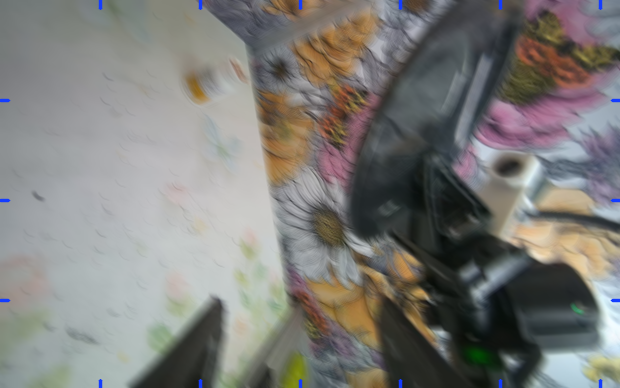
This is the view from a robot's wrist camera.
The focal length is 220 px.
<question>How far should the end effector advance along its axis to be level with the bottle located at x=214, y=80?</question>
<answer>0.330m</answer>
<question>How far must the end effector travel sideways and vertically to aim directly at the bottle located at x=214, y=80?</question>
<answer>0.137m to the left / 0.074m up</answer>
